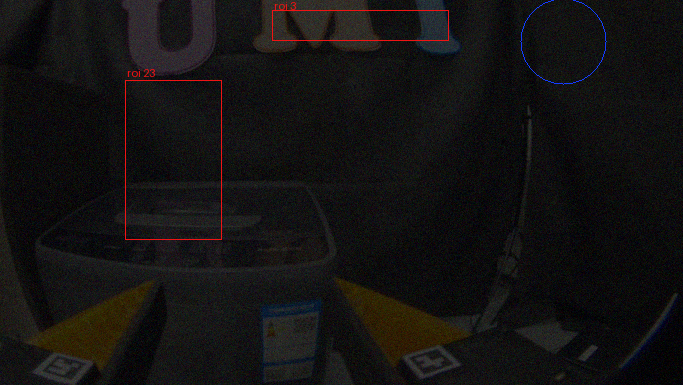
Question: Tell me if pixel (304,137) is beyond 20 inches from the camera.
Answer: Yes.

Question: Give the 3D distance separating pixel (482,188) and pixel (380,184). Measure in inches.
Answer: 13.0 inches.

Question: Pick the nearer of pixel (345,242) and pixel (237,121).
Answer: Pixel (237,121).

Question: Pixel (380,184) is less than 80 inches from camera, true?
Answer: Yes.

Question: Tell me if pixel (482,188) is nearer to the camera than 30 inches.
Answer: No.

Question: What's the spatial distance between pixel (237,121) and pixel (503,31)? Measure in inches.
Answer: 34.0 inches.

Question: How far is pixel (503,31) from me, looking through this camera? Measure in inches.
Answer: 32.6 inches.

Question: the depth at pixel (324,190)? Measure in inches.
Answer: 32.4 inches.

